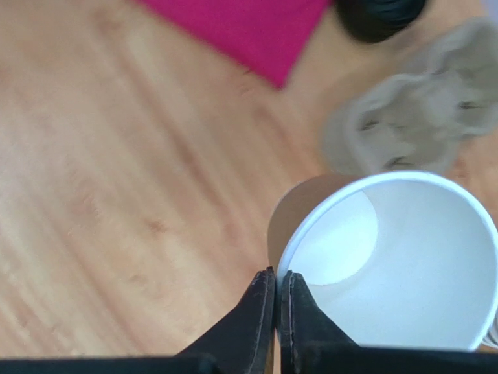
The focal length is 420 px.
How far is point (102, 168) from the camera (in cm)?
39.5
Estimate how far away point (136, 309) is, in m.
0.41
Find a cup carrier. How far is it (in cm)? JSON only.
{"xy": [427, 98], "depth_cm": 39.5}
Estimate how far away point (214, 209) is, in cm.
43.2
